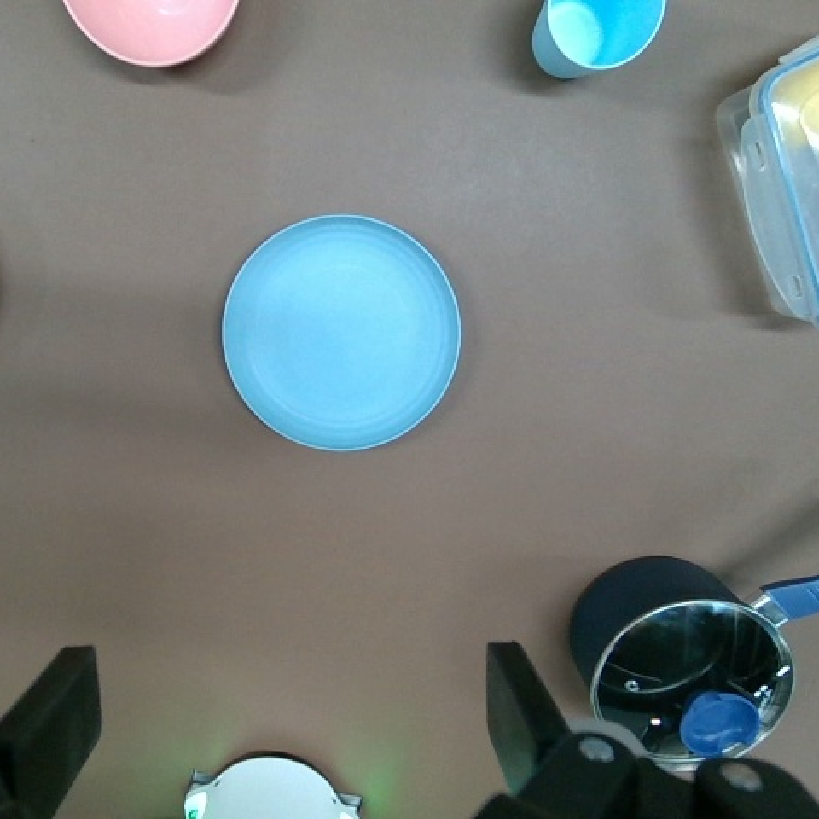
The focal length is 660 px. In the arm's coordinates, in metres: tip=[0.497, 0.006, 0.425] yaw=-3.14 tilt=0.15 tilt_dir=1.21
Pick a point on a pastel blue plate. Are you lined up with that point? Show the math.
Pastel blue plate: pixel (342, 331)
Spot straight below the gripper: (347, 354)
Error right in the image ~ -0.005 m
Error up in the image ~ 0.020 m
Image right, in the arm's axes = (cos(yaw), sin(yaw)) = (cos(-3.14), sin(-3.14)) = (-1.000, -0.002)
Image up, in the arm's axes = (-sin(yaw), cos(yaw)) = (0.002, -1.000)
Move = error right * image right + error up * image up = -0.005 * (-1.000, -0.002) + 0.020 * (0.002, -1.000) = (0.005, -0.020) m
New position = tip + move = (0.497, 0.006) + (0.005, -0.020) = (0.502, -0.014) m
Distance to move = sqrt(0.005**2 + (-0.020)**2) = 0.021 m
Lined up (within 0.02 m)? 0.021 >= 0.02, so no
